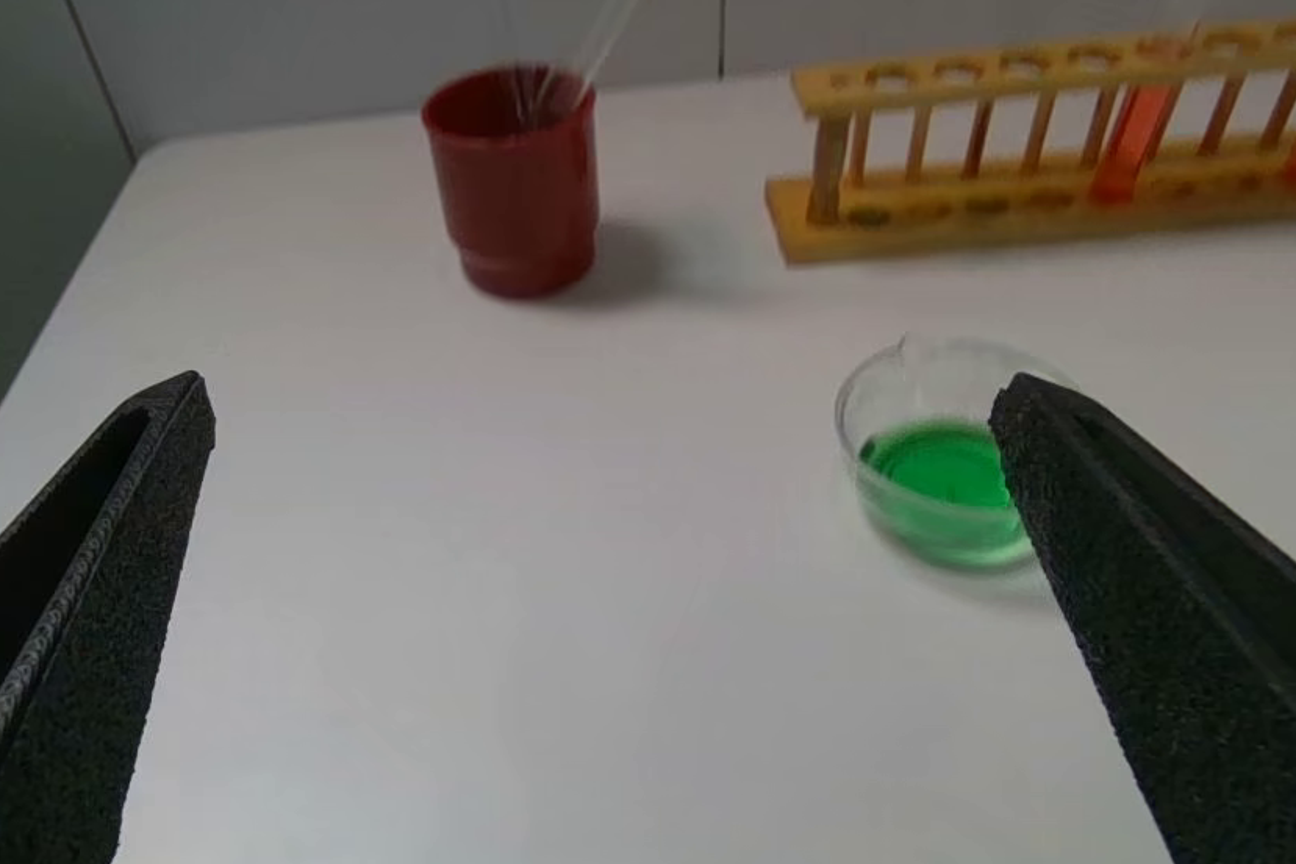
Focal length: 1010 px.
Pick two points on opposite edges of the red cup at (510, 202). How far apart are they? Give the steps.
True span ≈ 11.4 cm
Edge pixels: (506, 67), (513, 297)
Span in the image = √((513 − 506)² + (297 − 67)²) = 230 px
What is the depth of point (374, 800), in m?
0.33
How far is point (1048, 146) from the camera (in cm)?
55.3
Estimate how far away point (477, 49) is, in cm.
65.4
